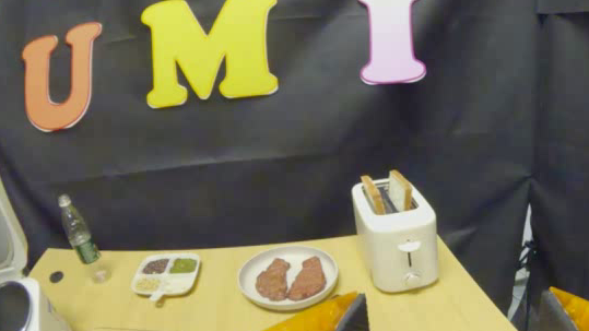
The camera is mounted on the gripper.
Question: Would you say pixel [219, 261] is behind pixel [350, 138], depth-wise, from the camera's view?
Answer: no

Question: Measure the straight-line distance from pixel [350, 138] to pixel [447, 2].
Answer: 48.6 cm

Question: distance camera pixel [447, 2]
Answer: 77.8 cm

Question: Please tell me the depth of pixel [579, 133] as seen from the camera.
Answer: 66.9 cm

